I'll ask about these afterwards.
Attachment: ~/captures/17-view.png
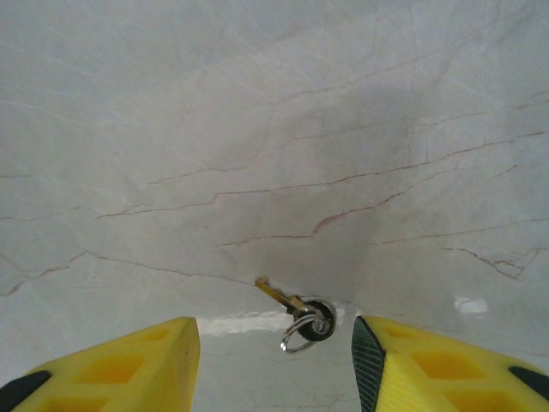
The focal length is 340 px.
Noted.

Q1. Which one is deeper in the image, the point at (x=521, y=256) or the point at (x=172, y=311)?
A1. In terms of distance to the camera, between the point at (x=172, y=311) and the point at (x=521, y=256) the larger belongs to the point at (x=172, y=311).

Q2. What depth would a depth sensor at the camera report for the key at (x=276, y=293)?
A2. Seen from the camera, the key at (x=276, y=293) lies at a depth of 11.3cm.

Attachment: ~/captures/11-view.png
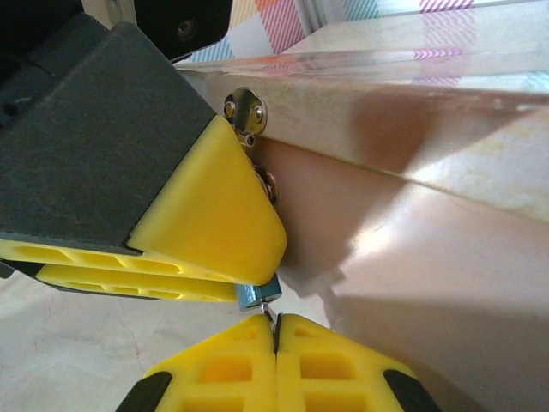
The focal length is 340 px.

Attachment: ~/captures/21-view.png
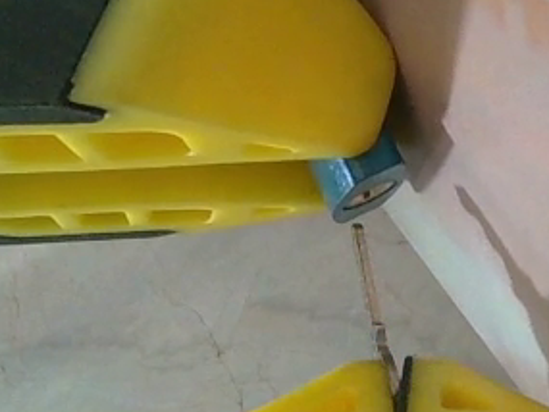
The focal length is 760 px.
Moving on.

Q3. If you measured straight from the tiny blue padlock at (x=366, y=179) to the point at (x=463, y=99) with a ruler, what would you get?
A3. The distance separating the tiny blue padlock at (x=366, y=179) and the point at (x=463, y=99) is roughly 2.6cm.

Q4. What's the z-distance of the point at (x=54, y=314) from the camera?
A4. The point at (x=54, y=314) has a depth from the camera of 33.1cm.

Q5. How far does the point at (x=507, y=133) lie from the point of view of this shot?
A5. The depth of the point at (x=507, y=133) is 7.4cm.

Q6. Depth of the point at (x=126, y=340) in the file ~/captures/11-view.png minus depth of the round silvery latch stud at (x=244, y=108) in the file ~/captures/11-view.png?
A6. How much farther the point at (x=126, y=340) in the file ~/captures/11-view.png is than the round silvery latch stud at (x=244, y=108) in the file ~/captures/11-view.png from the camera: 14.7cm.

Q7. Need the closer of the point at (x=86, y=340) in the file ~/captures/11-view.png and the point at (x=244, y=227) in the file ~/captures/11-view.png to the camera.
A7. Of the point at (x=86, y=340) in the file ~/captures/11-view.png and the point at (x=244, y=227) in the file ~/captures/11-view.png, the lower depth value goes to the point at (x=244, y=227) in the file ~/captures/11-view.png.

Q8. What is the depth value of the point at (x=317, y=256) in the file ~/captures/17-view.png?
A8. In camera coordinates, the point at (x=317, y=256) in the file ~/captures/17-view.png has a depth of 10.6cm.

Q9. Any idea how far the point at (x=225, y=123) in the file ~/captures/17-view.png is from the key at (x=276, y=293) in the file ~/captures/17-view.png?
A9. Measured point to point, the point at (x=225, y=123) in the file ~/captures/17-view.png and the key at (x=276, y=293) in the file ~/captures/17-view.png are 5.8cm apart.

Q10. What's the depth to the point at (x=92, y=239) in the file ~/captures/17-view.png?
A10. The point at (x=92, y=239) in the file ~/captures/17-view.png has a depth from the camera of 12.8cm.

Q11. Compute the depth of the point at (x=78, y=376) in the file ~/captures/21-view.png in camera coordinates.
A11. The point at (x=78, y=376) in the file ~/captures/21-view.png sits 29.7cm from the camera.

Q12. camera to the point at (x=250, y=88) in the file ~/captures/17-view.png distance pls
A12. The camera is separated from the point at (x=250, y=88) in the file ~/captures/17-view.png by 10.0cm.

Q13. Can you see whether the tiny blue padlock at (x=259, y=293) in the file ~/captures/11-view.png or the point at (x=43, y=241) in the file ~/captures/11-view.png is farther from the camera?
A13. Looking at the tiny blue padlock at (x=259, y=293) in the file ~/captures/11-view.png and the point at (x=43, y=241) in the file ~/captures/11-view.png, the one further back is the tiny blue padlock at (x=259, y=293) in the file ~/captures/11-view.png.

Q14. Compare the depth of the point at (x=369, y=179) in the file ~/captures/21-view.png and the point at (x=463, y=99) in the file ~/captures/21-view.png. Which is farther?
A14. Looking at the point at (x=369, y=179) in the file ~/captures/21-view.png and the point at (x=463, y=99) in the file ~/captures/21-view.png, the one further back is the point at (x=369, y=179) in the file ~/captures/21-view.png.

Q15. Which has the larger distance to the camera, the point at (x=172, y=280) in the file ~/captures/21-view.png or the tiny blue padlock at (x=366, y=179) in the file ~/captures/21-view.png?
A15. Of the point at (x=172, y=280) in the file ~/captures/21-view.png and the tiny blue padlock at (x=366, y=179) in the file ~/captures/21-view.png, the one farther from the camera is the point at (x=172, y=280) in the file ~/captures/21-view.png.

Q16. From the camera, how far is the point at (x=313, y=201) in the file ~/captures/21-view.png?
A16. Measured from the camera, the point at (x=313, y=201) in the file ~/captures/21-view.png is 11.7cm away.

